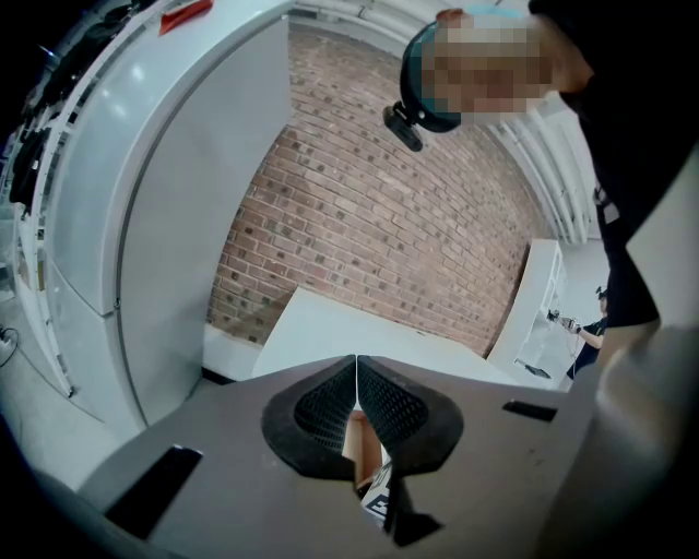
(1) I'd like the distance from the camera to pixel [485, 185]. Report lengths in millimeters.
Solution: around 912 millimeters
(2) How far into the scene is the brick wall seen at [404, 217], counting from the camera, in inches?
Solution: around 32.4 inches
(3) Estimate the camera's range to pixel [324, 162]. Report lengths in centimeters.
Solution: around 68.8 centimeters
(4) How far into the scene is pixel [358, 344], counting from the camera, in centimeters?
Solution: around 46.2 centimeters
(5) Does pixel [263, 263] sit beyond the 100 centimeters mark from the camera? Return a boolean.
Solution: false
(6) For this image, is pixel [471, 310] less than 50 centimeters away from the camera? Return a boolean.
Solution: false
